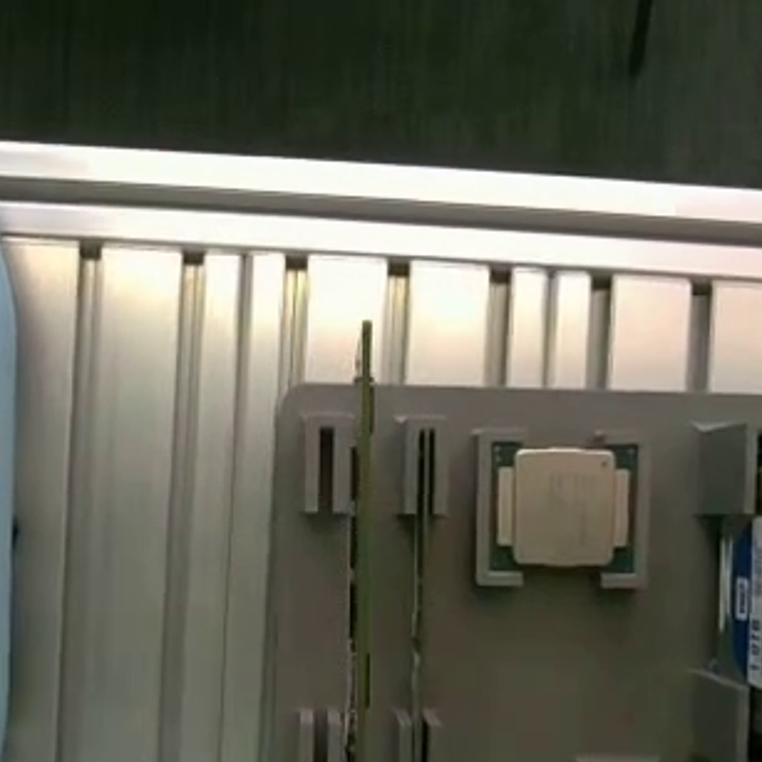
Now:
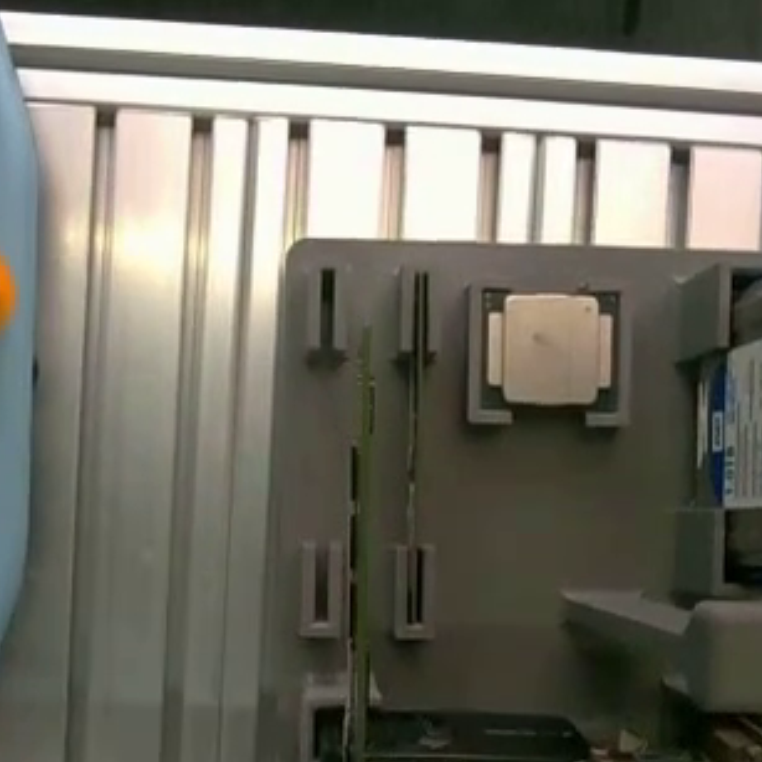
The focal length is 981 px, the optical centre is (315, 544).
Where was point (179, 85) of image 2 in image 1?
[169, 217]
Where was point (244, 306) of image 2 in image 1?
[238, 452]
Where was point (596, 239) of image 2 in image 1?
[613, 378]
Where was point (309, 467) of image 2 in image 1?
[306, 627]
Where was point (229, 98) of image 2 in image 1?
[222, 231]
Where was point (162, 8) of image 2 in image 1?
[159, 48]
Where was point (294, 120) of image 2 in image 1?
[291, 254]
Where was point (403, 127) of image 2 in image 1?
[408, 261]
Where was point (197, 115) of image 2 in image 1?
[187, 249]
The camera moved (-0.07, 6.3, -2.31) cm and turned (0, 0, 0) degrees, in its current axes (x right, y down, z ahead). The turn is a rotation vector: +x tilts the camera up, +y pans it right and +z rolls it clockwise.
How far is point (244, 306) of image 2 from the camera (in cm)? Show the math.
In image 1: (238, 452)
Lens distortion: small
With the camera's turn undone = (238, 452) rotated by (0, 0, 0) degrees = (238, 452)
Disparity in y = 452 - 306 = 146 px
Pixels from centre = 452 - 544 = -92 px
Depth = (focal length · move down - pixels from centre · move ahead) / disparity = (981 · 6.3 - (-92) · (-2.31)) / 146 = (6180.3 - 212.52) / 146 = 5967.78 / 146 = 40.9 cm
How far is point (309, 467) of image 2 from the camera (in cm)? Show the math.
In image 1: (306, 627)
Lens distortion: small
With the camera's turn undone = (306, 627) rotated by (0, 0, 0) degrees = (306, 627)
Disparity in y = 627 - 467 = 160 px
Pixels from centre = 627 - 544 = 83 px
Depth = (focal length · move down - pixels from centre · move ahead) / disparity = (981 · 6.3 - 83 · (-2.31)) / 160 = (6180.3 - (-191.73)) / 160 = 6372.03 / 160 = 39.8 cm
